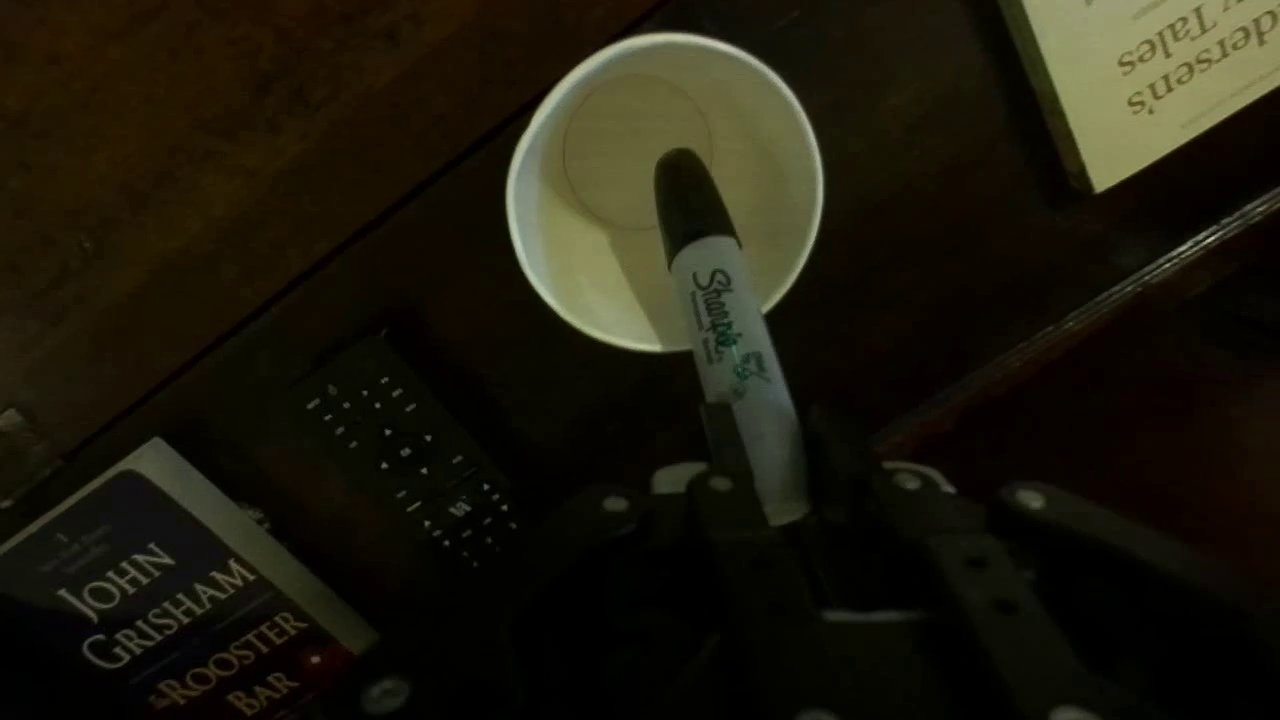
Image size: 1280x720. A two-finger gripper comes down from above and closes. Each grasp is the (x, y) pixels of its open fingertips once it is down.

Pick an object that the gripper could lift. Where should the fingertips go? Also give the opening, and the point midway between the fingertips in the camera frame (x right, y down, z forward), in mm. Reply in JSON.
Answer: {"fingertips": [[332, 464], [484, 368]], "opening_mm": 88, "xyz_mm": [-111, 24, 340]}

